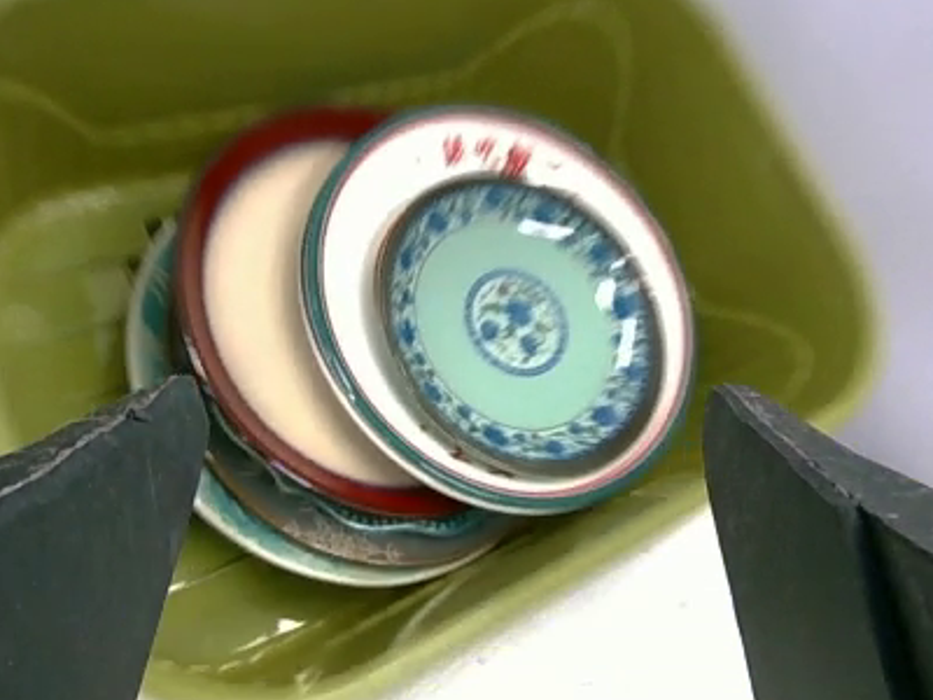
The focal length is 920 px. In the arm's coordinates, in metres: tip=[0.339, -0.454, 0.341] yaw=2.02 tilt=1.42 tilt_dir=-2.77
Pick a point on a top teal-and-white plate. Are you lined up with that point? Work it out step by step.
Top teal-and-white plate: pixel (514, 309)
Going straight down, the gripper lands at: (156, 658)
Gap right in the image ≈ 0.122 m
Gap up in the image ≈ 0.151 m
Image right, in the arm's axes = (cos(yaw), sin(yaw)) = (cos(2.02), sin(2.02)) = (-0.434, 0.901)
Image up, in the arm's axes = (-sin(yaw), cos(yaw)) = (-0.901, -0.434)
Move = gap right · image right + gap up · image up = 0.122 · (-0.434, 0.901) + 0.151 · (-0.901, -0.434) = (-0.189, 0.044) m
Goal = tip + move = (0.339, -0.454) + (-0.189, 0.044) = (0.150, -0.410) m
Distance to move = √((-0.189)² + 0.044²) = 0.194 m
Lined up (within 0.02 m)? 0.194 ≥ 0.02, so no
